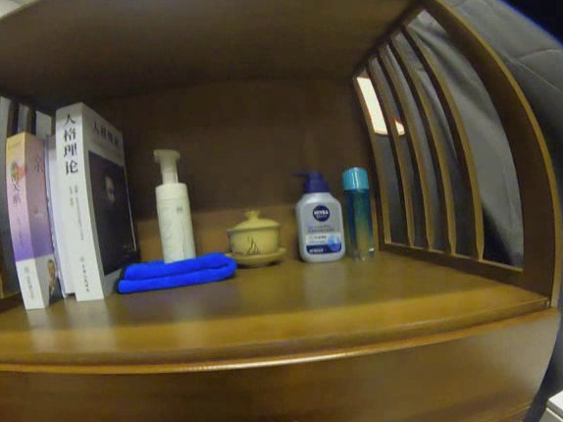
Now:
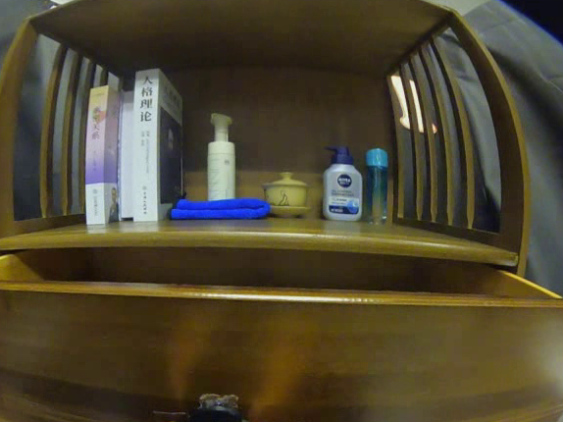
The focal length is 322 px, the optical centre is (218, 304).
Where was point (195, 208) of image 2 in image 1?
[147, 277]
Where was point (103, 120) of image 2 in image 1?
[23, 177]
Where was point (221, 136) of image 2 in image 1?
[169, 177]
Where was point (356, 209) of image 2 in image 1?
[338, 246]
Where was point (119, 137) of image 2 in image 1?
[47, 195]
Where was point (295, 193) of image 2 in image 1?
[265, 237]
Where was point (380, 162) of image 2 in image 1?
[359, 184]
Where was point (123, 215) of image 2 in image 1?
[66, 291]
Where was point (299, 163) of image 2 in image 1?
[266, 194]
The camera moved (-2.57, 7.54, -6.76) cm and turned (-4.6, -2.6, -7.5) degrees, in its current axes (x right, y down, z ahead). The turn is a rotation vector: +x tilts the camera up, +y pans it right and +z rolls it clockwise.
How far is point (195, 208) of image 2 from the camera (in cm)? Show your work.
In image 1: (147, 277)
Lens distortion: too large to triangulate
Depth by eye: about 42.4 cm
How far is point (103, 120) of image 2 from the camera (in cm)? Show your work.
In image 1: (23, 177)
Lens distortion: too large to triangulate
Depth by eye: about 34.7 cm
